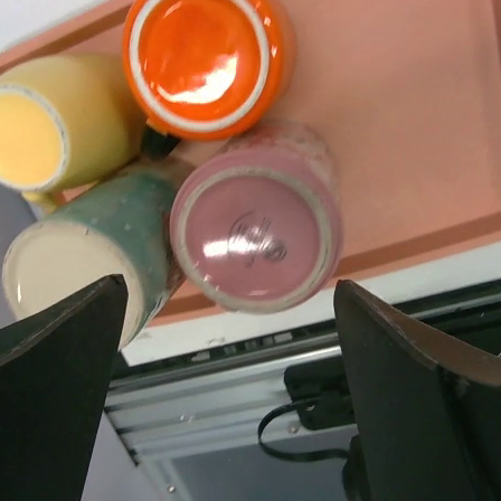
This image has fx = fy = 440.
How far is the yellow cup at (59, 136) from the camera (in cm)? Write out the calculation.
Actual size ~ 7.0 cm
Edges: (27, 61), (80, 184)
Size in pixels = sqrt((80 - 27)**2 + (184 - 61)**2) = 134 px
Depth = focal length * actual size / size in pixels = 440 * 7.0 / 134 = 23.0 cm
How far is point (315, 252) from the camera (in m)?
0.209
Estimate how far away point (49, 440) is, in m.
0.095
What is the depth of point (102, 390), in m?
0.129
